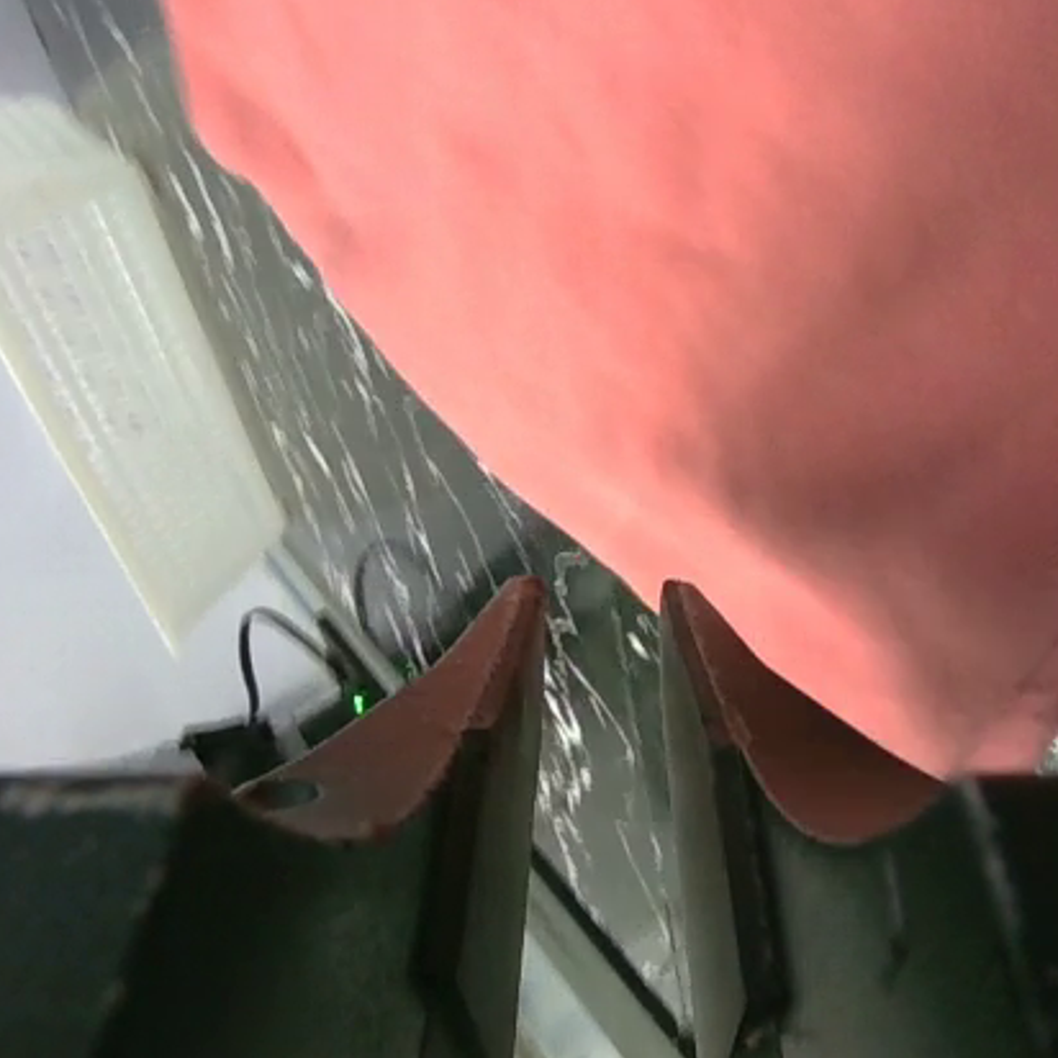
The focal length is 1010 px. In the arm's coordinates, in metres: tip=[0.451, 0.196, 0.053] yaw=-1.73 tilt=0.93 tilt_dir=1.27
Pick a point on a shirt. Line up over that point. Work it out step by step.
Shirt: pixel (807, 224)
Going straight down, the gripper lands at: (699, 535)
Gap right in the image ≈ 0.011 m
Gap up in the image ≈ 0.058 m
Image right, in the arm's axes = (cos(yaw), sin(yaw)) = (cos(-1.73), sin(-1.73)) = (-0.159, -0.987)
Image up, in the arm's axes = (-sin(yaw), cos(yaw)) = (0.987, -0.159)
Move = gap right × image right + gap up × image up = 0.011 × (-0.159, -0.987) + 0.058 × (0.987, -0.159) = (0.055, -0.020) m
Goal = tip + move = (0.451, 0.196) + (0.055, -0.020) = (0.506, 0.176) m
Length of the move = √(0.055² + (-0.020)²) = 0.059 m
Already lined up (within 0.02 m)? 0.059 ≥ 0.02, so no
